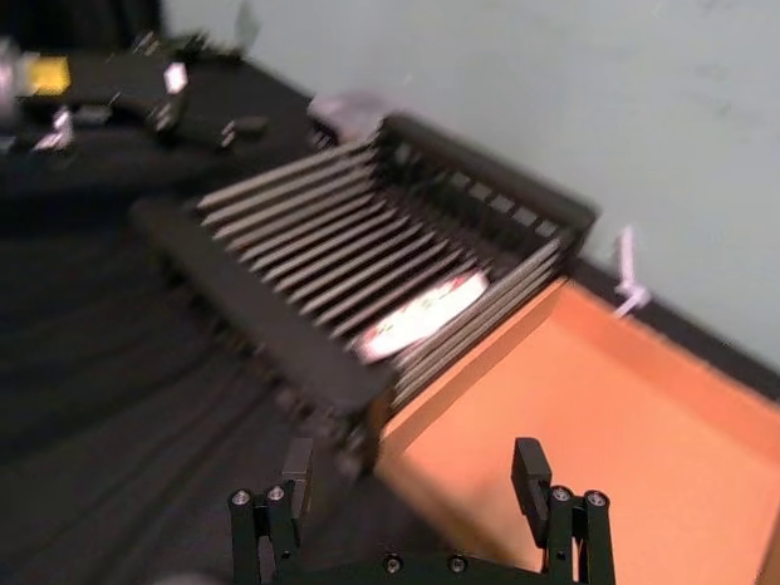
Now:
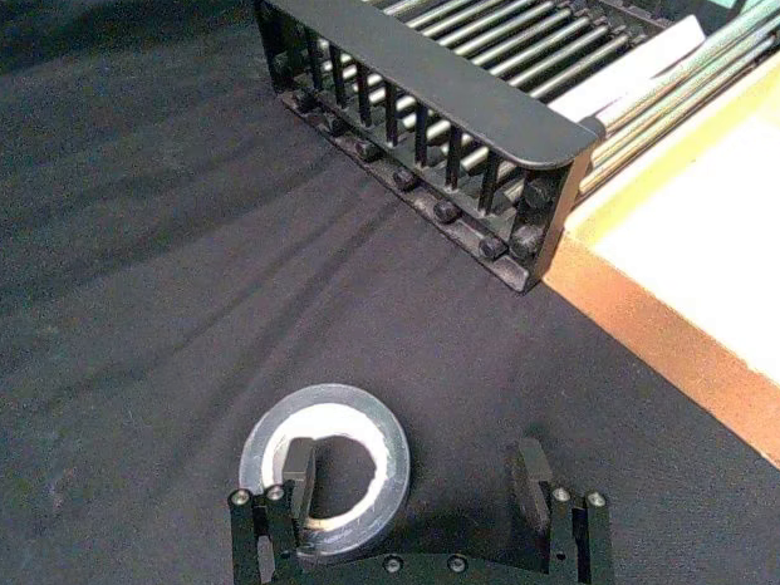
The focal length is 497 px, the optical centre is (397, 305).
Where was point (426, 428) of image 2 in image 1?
out of view
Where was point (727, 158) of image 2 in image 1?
[529, 355]
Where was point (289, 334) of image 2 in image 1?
[152, 528]
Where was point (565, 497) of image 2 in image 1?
on the gripper
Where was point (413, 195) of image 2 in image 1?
[278, 391]
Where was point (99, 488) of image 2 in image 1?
out of view
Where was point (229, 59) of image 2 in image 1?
[130, 254]
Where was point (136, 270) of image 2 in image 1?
[11, 467]
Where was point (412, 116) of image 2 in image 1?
hidden
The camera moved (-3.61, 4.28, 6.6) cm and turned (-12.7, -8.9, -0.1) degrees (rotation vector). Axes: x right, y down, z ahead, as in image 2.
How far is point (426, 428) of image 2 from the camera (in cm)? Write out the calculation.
Match in image 1: out of view, so can't triangulate
Depth by eye: about 20.2 cm
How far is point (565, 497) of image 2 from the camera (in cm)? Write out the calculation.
Match in image 1: it moves with the camera, so can't triangulate
Depth by eye: about 15.4 cm
